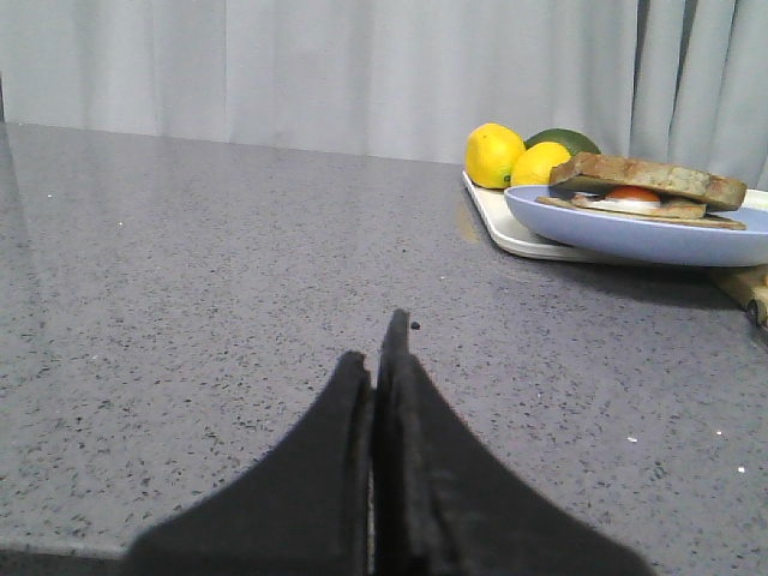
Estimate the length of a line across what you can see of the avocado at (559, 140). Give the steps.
True span: about 7.2 cm
Edges: (531, 136), (598, 147)
Span in the image = sqrt((598 - 531)^2 + (147 - 136)^2) = 68 px
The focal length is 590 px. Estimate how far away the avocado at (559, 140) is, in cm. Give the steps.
Depth = focal length * true span / span in the image = 590 * 7.2 / 68 = 62.5 cm
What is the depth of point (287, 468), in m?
0.075
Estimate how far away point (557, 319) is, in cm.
37.0
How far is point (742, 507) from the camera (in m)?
0.229
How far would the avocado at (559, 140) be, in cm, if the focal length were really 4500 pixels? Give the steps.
Depth = focal length * true span / span in the image = 4500 * 7.2 / 68 = 476.5 cm
